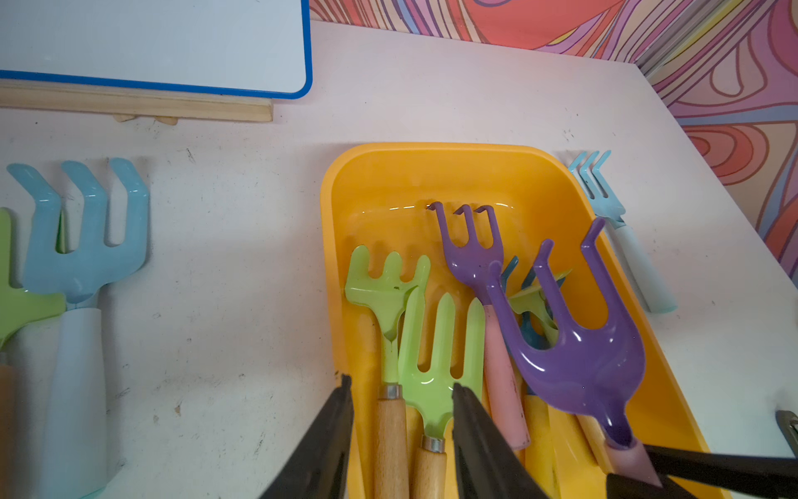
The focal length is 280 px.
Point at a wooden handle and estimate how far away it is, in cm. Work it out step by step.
Location: (430, 461)
Edge pixels: (414, 473), (445, 476)
Size in pixels = √((445 − 414)² + (476 − 473)²) = 31 px
Real size ≈ 2.3 cm
Depth = focal length × real size ÷ size in pixels = 280 × 2.3 ÷ 31 = 20.8 cm
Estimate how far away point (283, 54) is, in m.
0.226
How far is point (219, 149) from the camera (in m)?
0.264
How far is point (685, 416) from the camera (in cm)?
21.2
